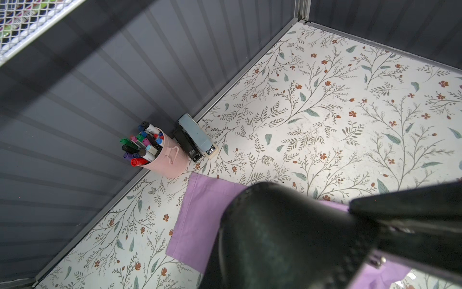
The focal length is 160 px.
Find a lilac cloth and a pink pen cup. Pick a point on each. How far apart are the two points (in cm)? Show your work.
Lilac cloth: pixel (210, 193), depth ≈ 40.7 cm
Pink pen cup: pixel (169, 164), depth ≈ 39.6 cm
Gap in the image plane ≈ 12.2 cm
Depth gap = 40.7 - 39.6 = 1.1 cm
Total distance = √(gap in the image plane² + depth gap²) = √(12.2² + 1.1²) = 12.2 cm
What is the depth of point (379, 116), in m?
0.38
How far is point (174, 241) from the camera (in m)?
0.39
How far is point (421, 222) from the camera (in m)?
0.05
